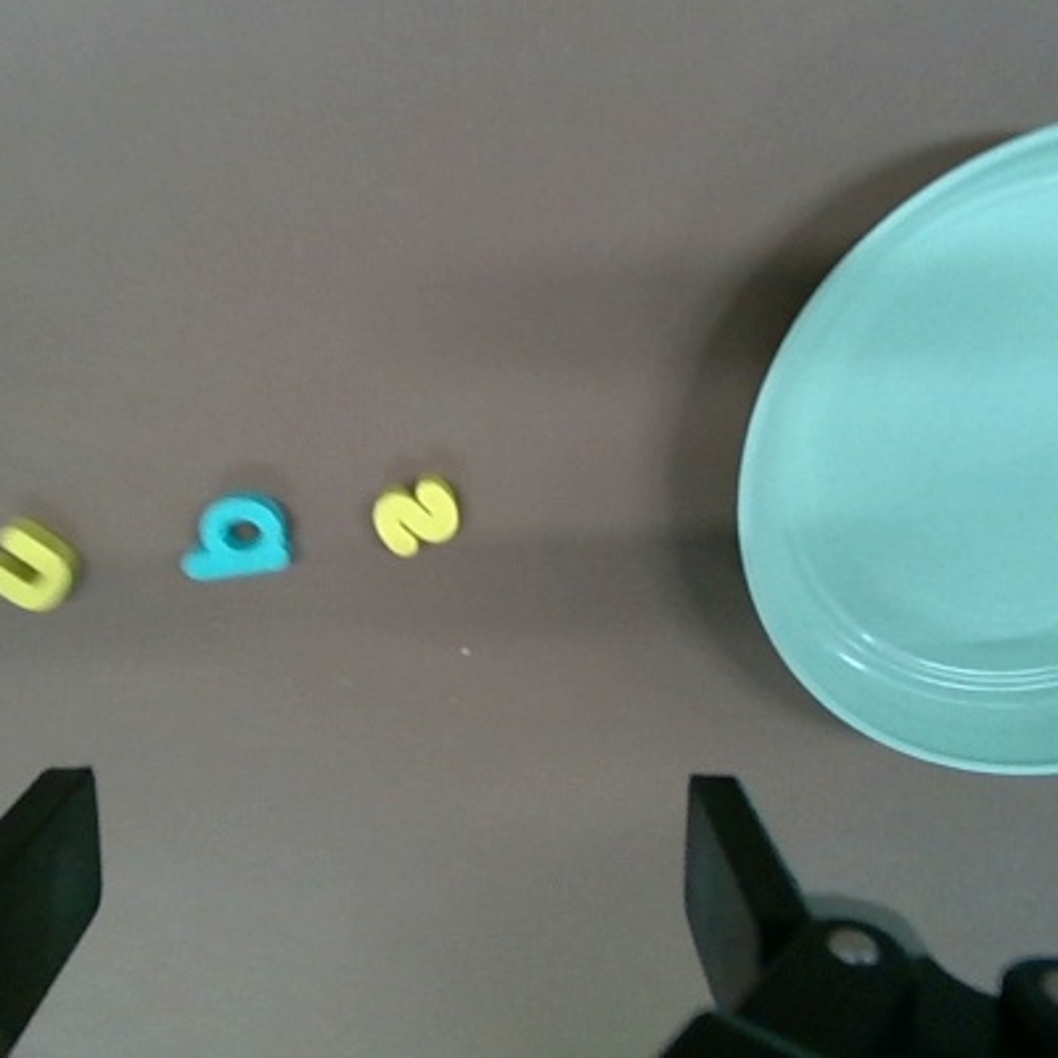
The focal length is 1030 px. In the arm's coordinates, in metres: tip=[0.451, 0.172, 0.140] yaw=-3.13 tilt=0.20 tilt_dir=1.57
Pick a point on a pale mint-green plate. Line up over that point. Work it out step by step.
Pale mint-green plate: at (1024, 482)
Spot straight below the gripper: (428, 466)
Error right in the image ≈ 0.181 m
Error up in the image ≈ -0.006 m
Image right, in the arm's axes = (cos(yaw), sin(yaw)) = (cos(-3.13), sin(-3.13)) = (-1.000, -0.012)
Image up, in the arm's axes = (-sin(yaw), cos(yaw)) = (0.012, -1.000)
Move = error right × image right + error up × image up = 0.181 × (-1.000, -0.012) + (-0.006) × (0.012, -1.000) = (-0.181, 0.004) m
Goal = tip + move = (0.451, 0.172) + (-0.181, 0.004) = (0.270, 0.176) m
Length of the move = √((-0.181)² + 0.004²) = 0.181 m
Lined up to begin with (within 0.02 m)? 0.181 ≥ 0.02, so no
